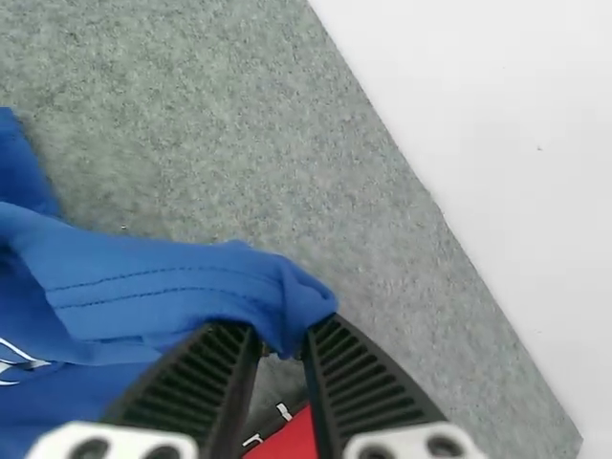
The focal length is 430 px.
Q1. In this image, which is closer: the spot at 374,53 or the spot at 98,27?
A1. Going with the spot at 98,27.

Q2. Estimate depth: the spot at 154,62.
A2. Roughly 0.336 meters.

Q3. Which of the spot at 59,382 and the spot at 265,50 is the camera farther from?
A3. The spot at 265,50 is more distant.

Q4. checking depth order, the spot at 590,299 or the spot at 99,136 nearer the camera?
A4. The spot at 99,136, it seems.

